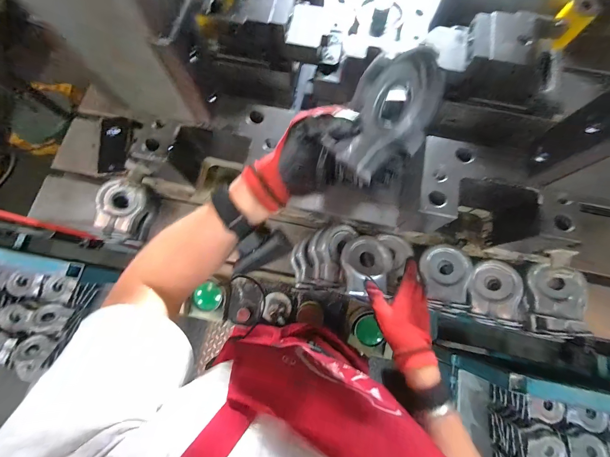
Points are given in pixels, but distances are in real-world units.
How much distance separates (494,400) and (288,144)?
1.051 metres

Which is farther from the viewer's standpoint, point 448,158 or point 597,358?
point 597,358

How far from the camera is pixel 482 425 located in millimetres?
829

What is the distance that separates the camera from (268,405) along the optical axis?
0.215m

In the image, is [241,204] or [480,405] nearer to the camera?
[241,204]

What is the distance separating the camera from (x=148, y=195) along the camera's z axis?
58.5 centimetres

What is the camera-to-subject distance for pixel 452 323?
1658mm

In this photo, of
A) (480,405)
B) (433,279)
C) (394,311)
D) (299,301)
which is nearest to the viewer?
(394,311)

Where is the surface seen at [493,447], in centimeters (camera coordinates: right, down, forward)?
(56.4, 65.6, 80.1)

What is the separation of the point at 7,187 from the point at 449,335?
117.20 inches

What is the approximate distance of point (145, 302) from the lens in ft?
0.894

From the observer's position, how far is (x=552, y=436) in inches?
28.94

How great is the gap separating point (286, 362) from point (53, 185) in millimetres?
728

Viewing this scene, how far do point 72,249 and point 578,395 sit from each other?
1680 mm

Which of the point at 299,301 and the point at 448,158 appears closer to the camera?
the point at 448,158

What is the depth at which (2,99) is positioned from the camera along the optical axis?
1.528 m

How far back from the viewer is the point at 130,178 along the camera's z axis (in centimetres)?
49.9

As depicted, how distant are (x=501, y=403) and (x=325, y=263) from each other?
0.799 metres

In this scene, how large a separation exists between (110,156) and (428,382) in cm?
82.7

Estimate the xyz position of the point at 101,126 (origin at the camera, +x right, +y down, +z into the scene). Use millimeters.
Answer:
(-498, -249, 654)

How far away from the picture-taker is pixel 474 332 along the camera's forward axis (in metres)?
1.554

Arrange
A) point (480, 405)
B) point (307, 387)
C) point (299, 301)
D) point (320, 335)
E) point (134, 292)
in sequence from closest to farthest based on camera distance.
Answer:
point (307, 387) < point (134, 292) < point (320, 335) < point (299, 301) < point (480, 405)

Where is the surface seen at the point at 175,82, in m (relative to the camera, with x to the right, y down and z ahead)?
(-0.120, -0.135, 0.248)
